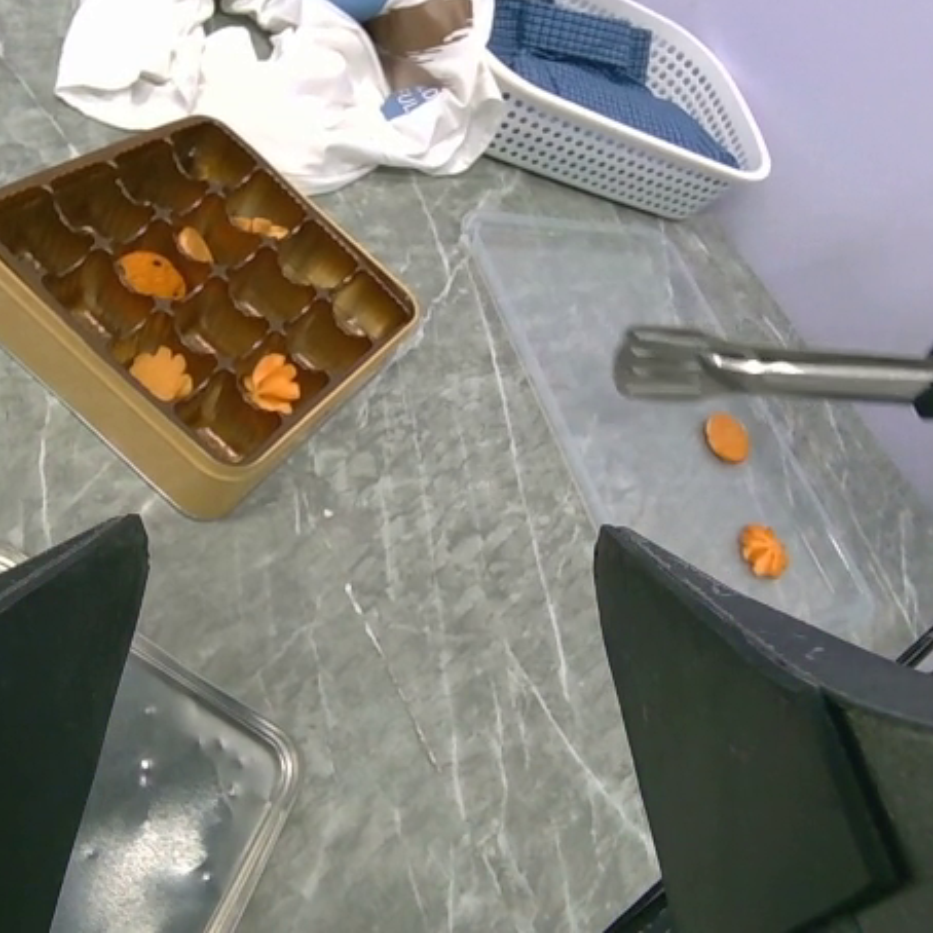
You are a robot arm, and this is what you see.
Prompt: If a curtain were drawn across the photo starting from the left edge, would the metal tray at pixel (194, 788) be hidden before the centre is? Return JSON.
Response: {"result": "yes"}

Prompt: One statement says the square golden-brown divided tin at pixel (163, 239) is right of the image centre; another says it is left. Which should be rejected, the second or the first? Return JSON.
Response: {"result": "the first"}

